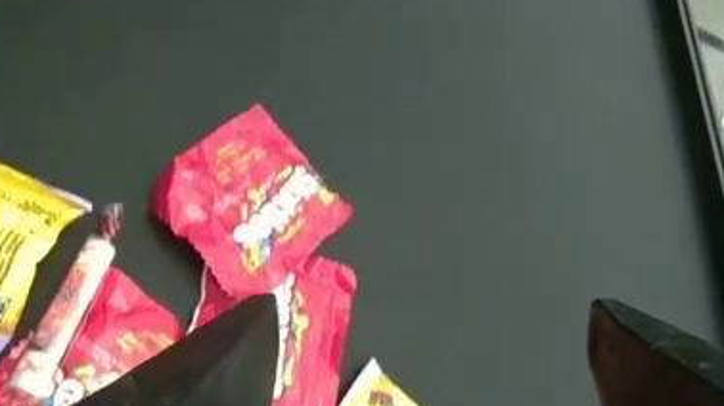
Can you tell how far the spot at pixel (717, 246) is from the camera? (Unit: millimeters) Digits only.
465
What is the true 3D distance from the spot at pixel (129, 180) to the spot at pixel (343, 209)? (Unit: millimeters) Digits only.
101
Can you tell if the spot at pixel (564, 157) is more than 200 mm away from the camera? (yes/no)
yes
